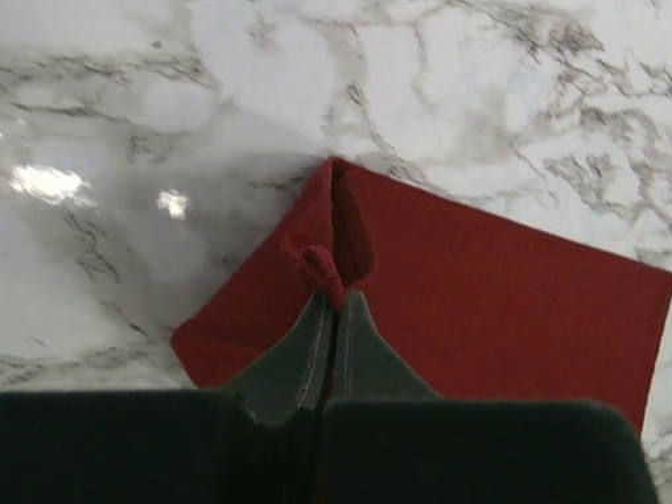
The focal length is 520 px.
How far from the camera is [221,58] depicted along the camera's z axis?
268mm

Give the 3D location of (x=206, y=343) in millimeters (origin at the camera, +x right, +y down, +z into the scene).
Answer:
(-67, 47, 272)

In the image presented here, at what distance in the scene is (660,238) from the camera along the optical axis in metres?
0.40

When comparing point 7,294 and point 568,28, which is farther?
point 568,28

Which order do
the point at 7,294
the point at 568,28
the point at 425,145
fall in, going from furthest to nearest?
the point at 568,28 > the point at 425,145 > the point at 7,294

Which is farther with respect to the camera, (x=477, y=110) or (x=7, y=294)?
(x=477, y=110)

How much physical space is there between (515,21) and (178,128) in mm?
229

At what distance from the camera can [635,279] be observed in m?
0.39

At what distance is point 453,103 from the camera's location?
0.32 m

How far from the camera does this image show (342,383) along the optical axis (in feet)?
0.27

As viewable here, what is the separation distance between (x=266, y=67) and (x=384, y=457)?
10.73 inches

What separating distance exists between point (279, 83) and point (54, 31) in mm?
107

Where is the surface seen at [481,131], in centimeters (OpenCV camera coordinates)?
(9.5, -7.9, 33.0)

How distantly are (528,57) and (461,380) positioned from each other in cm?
22.2

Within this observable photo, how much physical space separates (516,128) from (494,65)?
1.75 inches

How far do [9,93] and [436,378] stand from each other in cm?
27.8

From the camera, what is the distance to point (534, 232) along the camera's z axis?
13.84 inches

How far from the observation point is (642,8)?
372mm

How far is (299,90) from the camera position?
0.28 metres

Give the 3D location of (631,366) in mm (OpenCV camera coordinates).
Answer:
(236, 91, 400)

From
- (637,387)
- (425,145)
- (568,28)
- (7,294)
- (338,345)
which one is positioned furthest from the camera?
(637,387)

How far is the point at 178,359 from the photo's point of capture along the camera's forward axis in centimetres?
27.5
